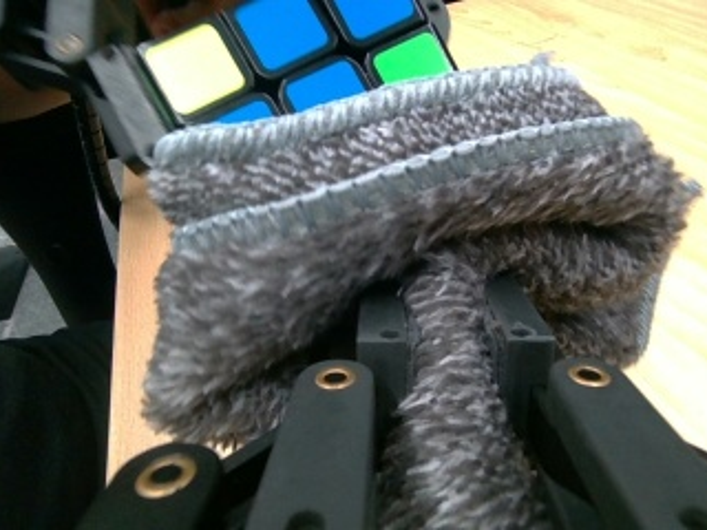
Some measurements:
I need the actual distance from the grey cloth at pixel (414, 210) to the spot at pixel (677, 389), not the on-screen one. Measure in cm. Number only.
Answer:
14.9
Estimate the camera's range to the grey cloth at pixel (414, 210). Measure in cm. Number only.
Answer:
8.0
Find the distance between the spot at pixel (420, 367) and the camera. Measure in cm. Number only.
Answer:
7.7
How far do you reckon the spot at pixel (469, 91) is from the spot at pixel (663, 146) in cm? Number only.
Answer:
25.2
